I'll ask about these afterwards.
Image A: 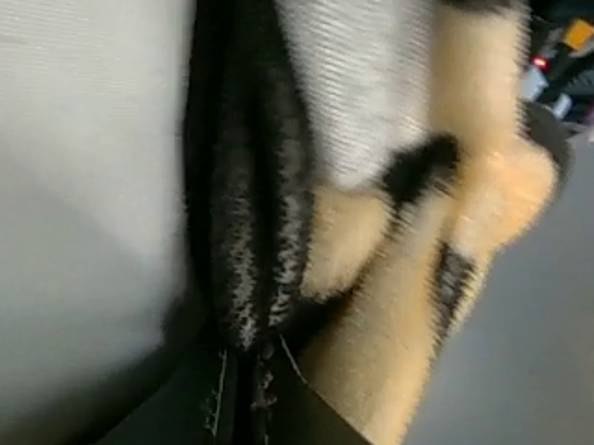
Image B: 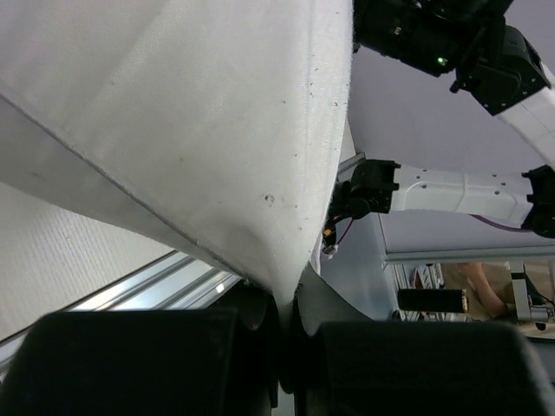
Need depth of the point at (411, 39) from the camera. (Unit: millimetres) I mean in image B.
354
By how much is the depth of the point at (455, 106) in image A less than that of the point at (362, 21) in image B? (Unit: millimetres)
225
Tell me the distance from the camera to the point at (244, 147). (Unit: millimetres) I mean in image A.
134
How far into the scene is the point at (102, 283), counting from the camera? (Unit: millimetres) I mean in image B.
304
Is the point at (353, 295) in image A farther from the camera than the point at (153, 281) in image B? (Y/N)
N
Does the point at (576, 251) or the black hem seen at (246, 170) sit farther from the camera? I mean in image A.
point at (576, 251)
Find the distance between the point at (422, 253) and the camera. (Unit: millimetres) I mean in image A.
144
